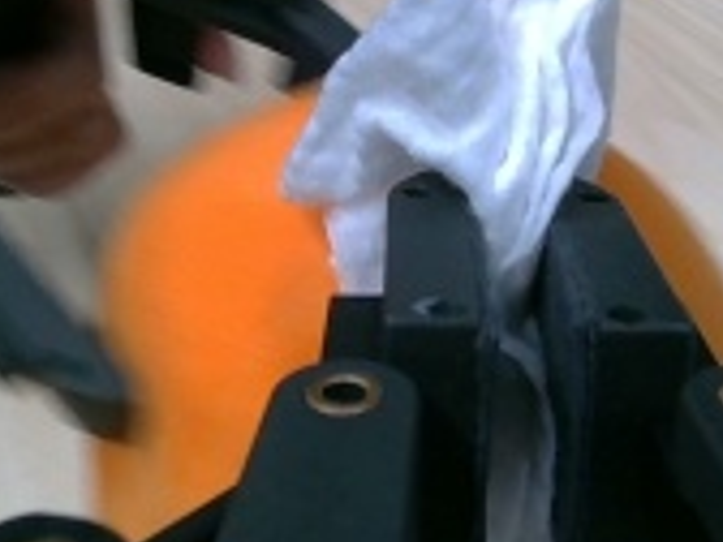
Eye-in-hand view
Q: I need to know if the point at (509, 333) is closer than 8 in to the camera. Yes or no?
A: yes
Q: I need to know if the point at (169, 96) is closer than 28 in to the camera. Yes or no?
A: yes
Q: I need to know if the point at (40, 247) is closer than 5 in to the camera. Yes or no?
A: no
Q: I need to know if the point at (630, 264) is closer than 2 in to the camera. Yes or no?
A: no
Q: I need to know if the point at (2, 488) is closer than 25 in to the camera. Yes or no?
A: yes
